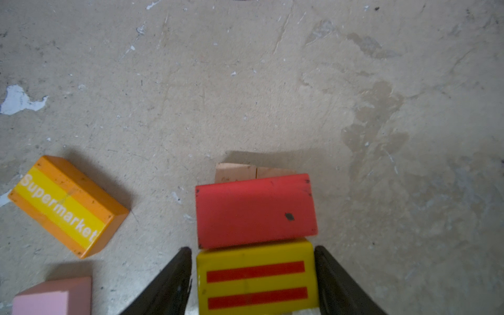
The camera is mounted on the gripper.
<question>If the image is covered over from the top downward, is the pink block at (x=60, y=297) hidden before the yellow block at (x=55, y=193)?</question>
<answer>no</answer>
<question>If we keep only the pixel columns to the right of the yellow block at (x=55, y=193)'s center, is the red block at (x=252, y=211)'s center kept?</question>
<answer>yes</answer>
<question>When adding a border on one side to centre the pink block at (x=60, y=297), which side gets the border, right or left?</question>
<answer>left</answer>
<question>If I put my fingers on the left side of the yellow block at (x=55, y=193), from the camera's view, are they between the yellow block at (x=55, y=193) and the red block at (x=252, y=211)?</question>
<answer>no</answer>
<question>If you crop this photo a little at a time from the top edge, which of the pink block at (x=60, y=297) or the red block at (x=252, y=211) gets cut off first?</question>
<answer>the red block</answer>
